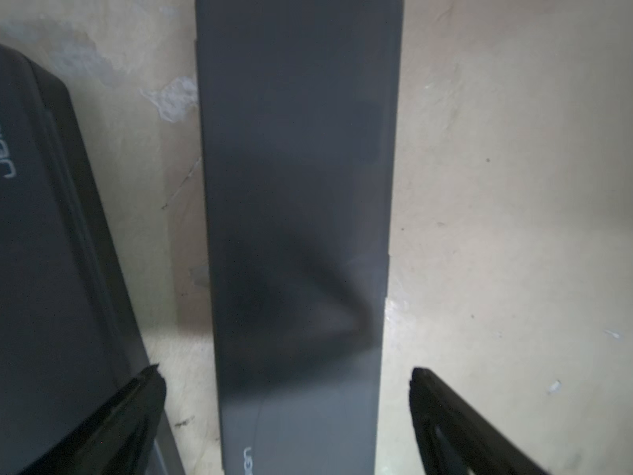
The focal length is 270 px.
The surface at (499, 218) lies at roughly 151 millimetres from the camera.
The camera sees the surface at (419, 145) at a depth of 130 millimetres.
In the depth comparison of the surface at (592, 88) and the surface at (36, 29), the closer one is the surface at (36, 29).
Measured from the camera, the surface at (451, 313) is 155 millimetres away.
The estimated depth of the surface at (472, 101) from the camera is 133 millimetres.
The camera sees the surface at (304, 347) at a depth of 103 millimetres.
